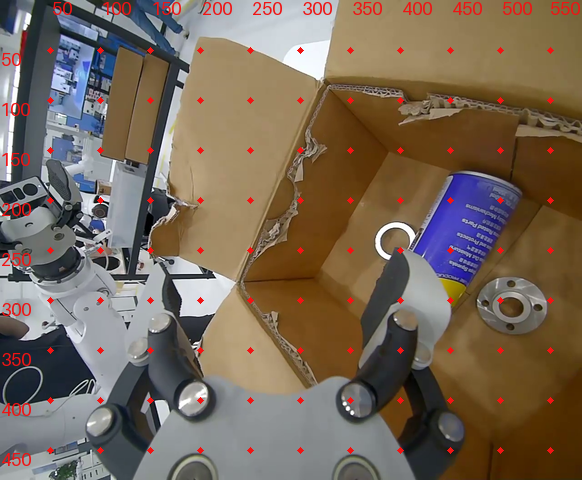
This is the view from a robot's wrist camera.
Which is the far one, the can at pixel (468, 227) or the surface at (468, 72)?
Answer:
the can at pixel (468, 227)
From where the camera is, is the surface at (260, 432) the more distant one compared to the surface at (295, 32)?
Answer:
no
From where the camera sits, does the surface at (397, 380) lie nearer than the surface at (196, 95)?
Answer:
yes
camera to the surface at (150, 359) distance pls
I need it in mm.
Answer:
~68 mm
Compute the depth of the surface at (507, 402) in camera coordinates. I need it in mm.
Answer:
~205 mm
